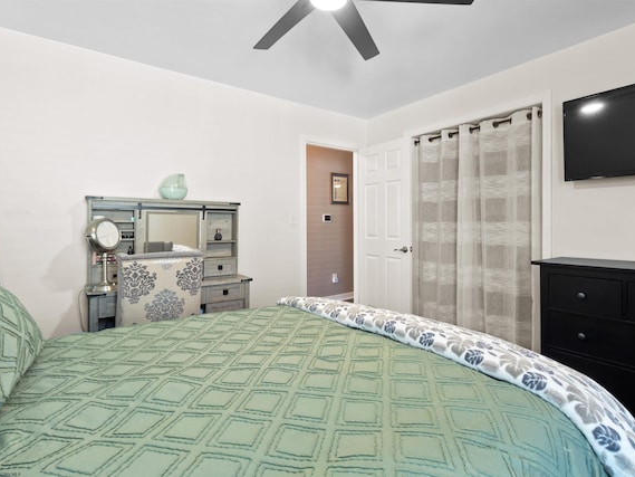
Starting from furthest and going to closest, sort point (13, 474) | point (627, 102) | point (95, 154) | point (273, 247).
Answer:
point (273, 247)
point (95, 154)
point (627, 102)
point (13, 474)

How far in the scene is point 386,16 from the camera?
2.17 m

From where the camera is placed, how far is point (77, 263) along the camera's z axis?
267cm

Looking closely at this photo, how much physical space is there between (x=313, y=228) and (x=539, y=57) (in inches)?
129

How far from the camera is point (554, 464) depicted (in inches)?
29.2

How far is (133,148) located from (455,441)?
3029 mm

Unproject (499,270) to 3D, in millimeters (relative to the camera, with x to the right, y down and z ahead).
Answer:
(1577, 280, 2941)

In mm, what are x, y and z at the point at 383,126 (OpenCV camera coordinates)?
(783, -1319, 4065)

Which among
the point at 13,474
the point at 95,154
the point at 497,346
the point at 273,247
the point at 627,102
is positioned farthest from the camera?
the point at 273,247

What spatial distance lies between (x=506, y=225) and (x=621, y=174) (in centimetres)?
87

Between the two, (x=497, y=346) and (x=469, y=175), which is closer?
(x=497, y=346)

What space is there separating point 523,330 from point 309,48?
280 centimetres

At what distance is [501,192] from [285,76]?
7.07 feet

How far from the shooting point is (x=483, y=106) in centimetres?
306

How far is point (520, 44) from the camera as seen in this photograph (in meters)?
2.48

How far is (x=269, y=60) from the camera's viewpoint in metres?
2.80

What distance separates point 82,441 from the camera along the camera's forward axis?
0.76 meters

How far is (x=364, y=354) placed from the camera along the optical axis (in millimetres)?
1239

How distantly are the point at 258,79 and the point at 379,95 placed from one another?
121cm

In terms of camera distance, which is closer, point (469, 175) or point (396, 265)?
point (469, 175)

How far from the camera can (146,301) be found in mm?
2266

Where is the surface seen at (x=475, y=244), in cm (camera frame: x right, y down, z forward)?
(146, 5, 314)

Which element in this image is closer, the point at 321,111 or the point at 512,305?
the point at 512,305
